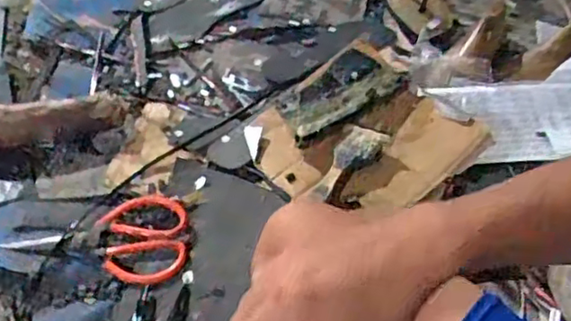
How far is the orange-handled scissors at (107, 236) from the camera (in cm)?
72.4
